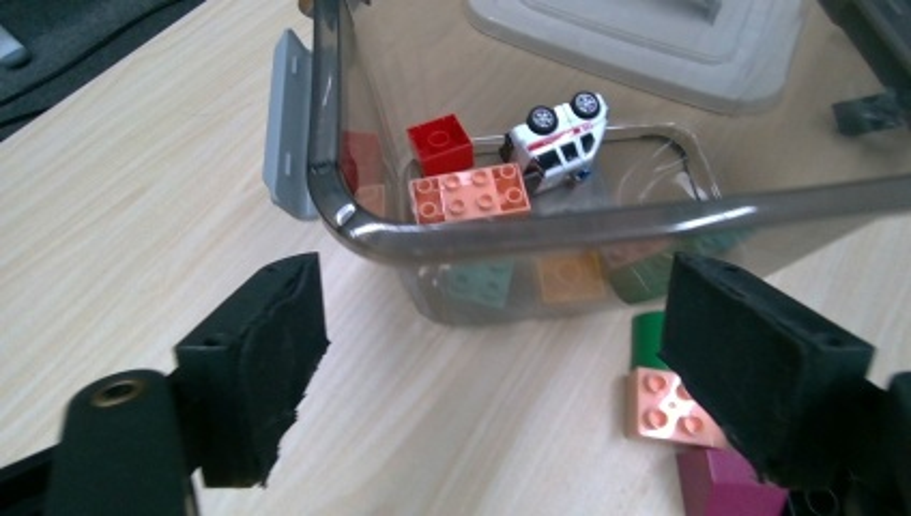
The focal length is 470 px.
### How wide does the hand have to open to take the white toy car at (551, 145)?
58 mm.

